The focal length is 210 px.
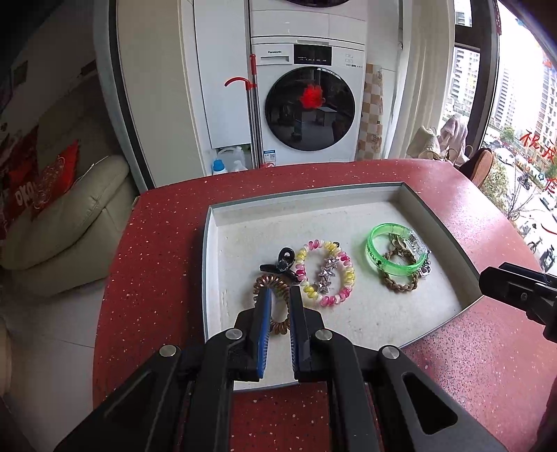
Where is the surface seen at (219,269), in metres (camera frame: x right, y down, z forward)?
(-0.069, 0.035, 0.232)

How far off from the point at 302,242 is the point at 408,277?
0.132 meters

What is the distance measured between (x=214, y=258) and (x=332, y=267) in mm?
132

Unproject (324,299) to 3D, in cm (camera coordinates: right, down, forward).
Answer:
(4.0, 5.7, 19.2)

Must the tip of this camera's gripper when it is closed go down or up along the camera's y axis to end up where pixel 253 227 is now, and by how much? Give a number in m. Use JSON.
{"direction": "up", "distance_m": 0.048}

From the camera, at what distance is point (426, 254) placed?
205 millimetres

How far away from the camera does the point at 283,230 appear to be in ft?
0.881

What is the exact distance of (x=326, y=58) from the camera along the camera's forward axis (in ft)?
2.528

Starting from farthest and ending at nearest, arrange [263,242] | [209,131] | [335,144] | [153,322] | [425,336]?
[335,144]
[209,131]
[263,242]
[153,322]
[425,336]

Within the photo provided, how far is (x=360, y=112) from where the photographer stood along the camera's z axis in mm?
1022

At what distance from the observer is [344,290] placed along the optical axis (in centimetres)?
19.9

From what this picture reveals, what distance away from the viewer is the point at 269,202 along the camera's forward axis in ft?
0.889

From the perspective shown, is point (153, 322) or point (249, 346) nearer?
point (249, 346)

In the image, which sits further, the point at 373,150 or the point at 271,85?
the point at 373,150

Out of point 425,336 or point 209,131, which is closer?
point 425,336

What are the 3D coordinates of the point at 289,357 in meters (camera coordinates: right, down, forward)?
(0.008, 0.103, 0.165)

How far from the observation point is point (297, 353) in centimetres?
7.4

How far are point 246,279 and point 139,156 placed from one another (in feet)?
2.886

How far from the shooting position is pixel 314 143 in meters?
1.134

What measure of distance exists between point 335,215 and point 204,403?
27.2cm

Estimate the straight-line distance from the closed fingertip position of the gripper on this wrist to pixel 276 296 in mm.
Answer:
76

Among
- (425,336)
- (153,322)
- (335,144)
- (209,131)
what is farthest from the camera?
(335,144)

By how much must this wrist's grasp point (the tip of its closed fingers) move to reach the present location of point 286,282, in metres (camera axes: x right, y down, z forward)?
(0.006, 0.009, 0.078)

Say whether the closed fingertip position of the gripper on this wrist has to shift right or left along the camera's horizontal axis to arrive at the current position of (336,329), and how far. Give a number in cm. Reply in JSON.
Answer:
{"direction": "right", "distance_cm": 5.1}

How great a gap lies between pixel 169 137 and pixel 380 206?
81.4 centimetres

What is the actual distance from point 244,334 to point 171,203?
0.320 m

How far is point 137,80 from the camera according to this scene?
50.3cm
